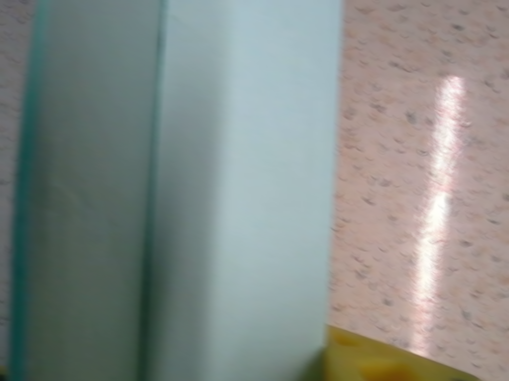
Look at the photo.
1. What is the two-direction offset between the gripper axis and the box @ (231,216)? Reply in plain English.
Shift 1 mm to the right and 41 mm up.
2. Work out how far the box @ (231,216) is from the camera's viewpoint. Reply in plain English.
69 mm or so.
